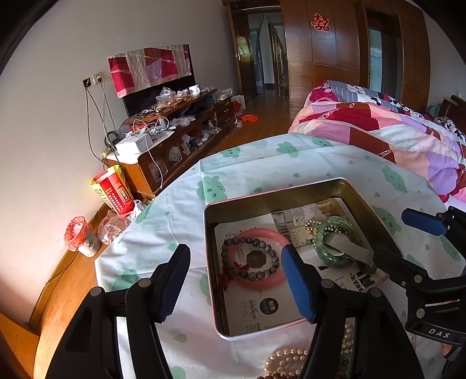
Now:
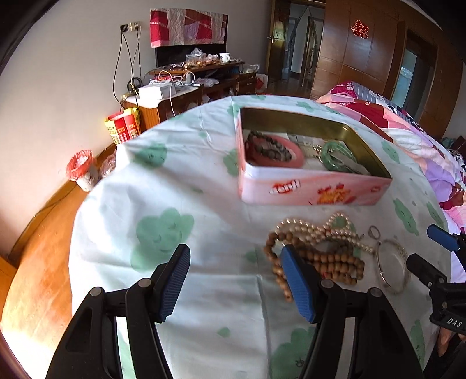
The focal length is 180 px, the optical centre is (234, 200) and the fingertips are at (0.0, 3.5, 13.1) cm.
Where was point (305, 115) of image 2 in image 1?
[288, 187]
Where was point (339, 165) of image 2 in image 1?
[337, 257]
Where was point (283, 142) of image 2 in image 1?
[267, 236]
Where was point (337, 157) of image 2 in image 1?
[334, 245]
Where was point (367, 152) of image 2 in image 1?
[371, 217]
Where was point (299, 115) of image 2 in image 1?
[281, 190]
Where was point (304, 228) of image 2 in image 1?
[295, 358]
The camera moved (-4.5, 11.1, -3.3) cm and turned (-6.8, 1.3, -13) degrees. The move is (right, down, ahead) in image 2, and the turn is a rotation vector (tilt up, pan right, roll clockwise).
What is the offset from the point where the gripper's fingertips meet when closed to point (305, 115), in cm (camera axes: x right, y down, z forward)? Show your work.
Match in image 1: (288, 187)
Lens distortion: too large to triangulate
Estimated depth ≈ 24.7 cm
Right of the camera ≈ 11.2 cm
Down from the camera ≈ -13.7 cm
Offset = (right, down, depth) - fingertips = (11.2, -13.7, 24.7) - (0.0, 3.5, 13.1) = (11.2, -17.2, 11.6) cm
Between the fingers? no
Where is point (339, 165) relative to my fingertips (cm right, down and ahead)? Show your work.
Match in image 1: (337, 257)
Lens distortion: too large to triangulate
Estimated depth ≈ 20.6 cm
Right of the camera ≈ 13.8 cm
Down from the camera ≈ -4.7 cm
Offset = (right, down, depth) - fingertips = (13.8, -4.7, 20.6) - (0.0, 3.5, 13.1) = (13.8, -8.2, 7.5) cm
Between the fingers? no
